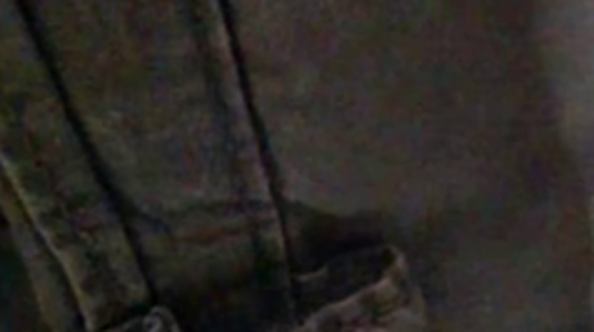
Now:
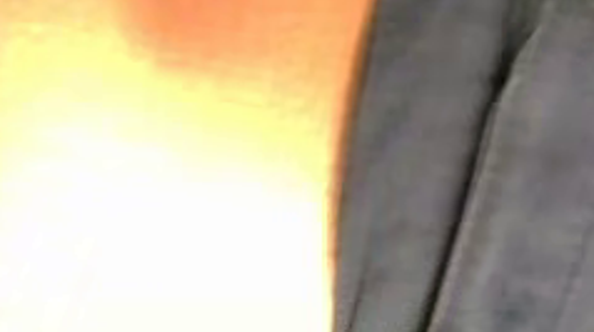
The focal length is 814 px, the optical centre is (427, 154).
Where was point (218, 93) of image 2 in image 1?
out of view
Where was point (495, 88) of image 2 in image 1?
out of view
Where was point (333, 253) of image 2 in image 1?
out of view
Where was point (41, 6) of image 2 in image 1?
out of view
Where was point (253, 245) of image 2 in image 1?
out of view
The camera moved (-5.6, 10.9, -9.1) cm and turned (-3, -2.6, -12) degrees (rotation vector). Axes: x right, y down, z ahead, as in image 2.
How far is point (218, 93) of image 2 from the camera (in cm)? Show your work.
In image 1: out of view, so can't triangulate
Depth by eye: about 19.3 cm
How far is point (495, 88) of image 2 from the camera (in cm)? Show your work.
In image 1: out of view, so can't triangulate
Depth by eye: about 21.0 cm
